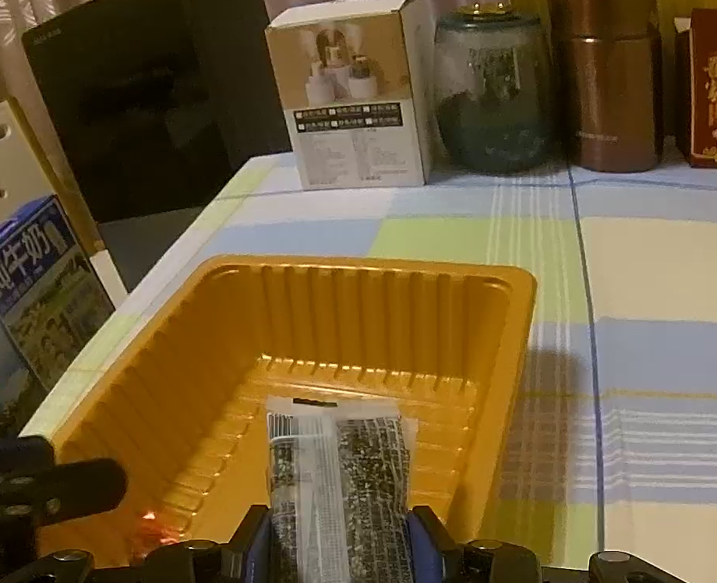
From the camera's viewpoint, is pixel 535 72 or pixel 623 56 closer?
pixel 623 56

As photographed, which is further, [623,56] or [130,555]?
[623,56]

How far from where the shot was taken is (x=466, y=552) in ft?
0.312

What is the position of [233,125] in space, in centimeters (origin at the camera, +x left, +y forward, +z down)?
(18.4, 84.3, -25.4)

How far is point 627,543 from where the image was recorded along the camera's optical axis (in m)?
0.230

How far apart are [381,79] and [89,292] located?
25.66 inches

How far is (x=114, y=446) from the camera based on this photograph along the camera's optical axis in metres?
0.283

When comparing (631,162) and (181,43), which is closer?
(631,162)

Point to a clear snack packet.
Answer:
(337, 511)

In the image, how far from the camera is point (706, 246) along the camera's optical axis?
1.353 feet

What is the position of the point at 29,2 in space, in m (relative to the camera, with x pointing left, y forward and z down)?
(1.035, 1.508, -0.983)

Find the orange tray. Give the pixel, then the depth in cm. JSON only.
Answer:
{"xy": [505, 340], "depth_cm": 27.1}

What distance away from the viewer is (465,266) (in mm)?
327

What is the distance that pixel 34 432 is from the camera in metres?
0.372

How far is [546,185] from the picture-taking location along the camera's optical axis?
1.789 ft

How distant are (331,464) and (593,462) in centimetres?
19.0

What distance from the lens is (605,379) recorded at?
32.0 cm

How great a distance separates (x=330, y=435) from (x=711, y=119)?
54.4 cm

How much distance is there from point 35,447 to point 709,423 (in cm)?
32.9
